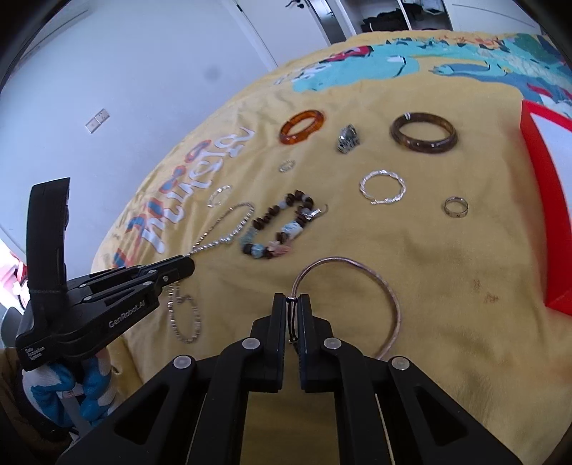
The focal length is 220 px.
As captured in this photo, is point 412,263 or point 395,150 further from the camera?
point 395,150

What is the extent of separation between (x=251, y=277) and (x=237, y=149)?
0.850ft

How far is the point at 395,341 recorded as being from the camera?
0.102 m

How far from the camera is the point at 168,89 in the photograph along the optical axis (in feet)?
3.792

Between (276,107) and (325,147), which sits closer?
(325,147)

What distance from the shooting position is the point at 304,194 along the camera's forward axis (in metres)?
0.197

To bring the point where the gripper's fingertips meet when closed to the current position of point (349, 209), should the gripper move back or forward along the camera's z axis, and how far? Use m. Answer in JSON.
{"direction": "forward", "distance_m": 0.040}

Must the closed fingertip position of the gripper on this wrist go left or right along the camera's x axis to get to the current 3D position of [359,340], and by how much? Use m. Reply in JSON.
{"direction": "right", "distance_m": 0.038}

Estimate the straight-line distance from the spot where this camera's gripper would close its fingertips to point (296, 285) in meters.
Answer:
0.019

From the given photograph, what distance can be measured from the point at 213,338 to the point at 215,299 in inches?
1.38

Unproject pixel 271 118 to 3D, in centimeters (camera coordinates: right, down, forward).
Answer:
(-3.7, -23.7, 36.7)

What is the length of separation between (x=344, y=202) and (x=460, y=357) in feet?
0.469

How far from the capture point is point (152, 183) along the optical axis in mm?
546

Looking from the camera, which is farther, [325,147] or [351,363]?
[325,147]

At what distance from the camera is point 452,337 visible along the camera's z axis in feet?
0.286

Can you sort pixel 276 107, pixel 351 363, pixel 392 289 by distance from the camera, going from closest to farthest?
pixel 351 363
pixel 392 289
pixel 276 107

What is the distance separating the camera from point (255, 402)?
0.362 ft

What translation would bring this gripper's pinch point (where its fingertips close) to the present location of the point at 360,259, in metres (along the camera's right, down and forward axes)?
(0.045, -0.026, 0.012)

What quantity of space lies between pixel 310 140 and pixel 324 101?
0.120 metres

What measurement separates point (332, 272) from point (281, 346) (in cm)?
7.7

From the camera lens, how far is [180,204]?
307 mm

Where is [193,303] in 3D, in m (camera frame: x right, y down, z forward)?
(-0.087, 0.053, 0.180)

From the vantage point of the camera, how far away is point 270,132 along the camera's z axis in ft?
1.095

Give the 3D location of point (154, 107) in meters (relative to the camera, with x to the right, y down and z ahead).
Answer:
(-0.972, -0.977, 1.121)

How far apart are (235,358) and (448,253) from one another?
13.2 cm

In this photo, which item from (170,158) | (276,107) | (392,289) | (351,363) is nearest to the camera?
(351,363)

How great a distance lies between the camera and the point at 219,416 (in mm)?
41
